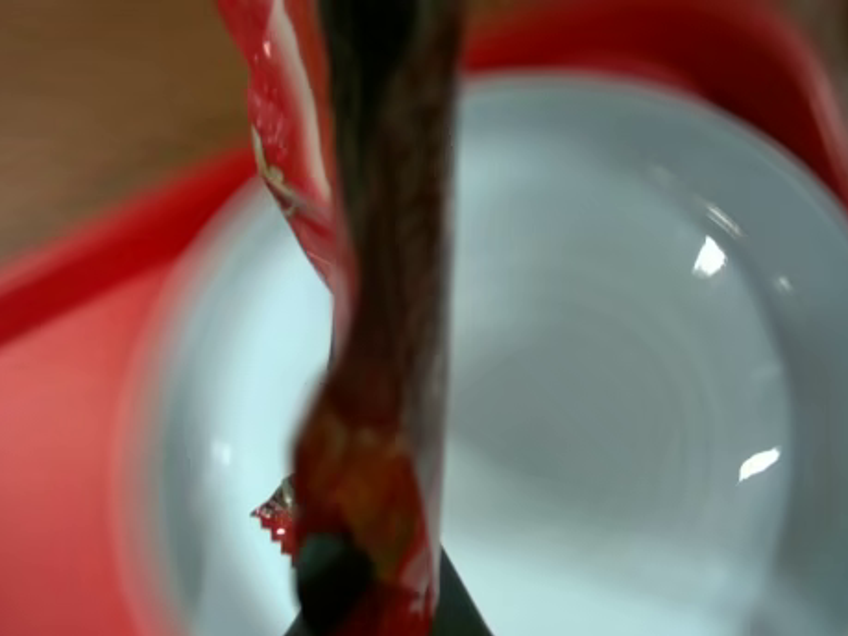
> Relative to where the hand is now, is the plate at (636, 372) left or right?
right
> How much approach distance remains between the fingertips and the plate at (636, 372)?
6.2 centimetres
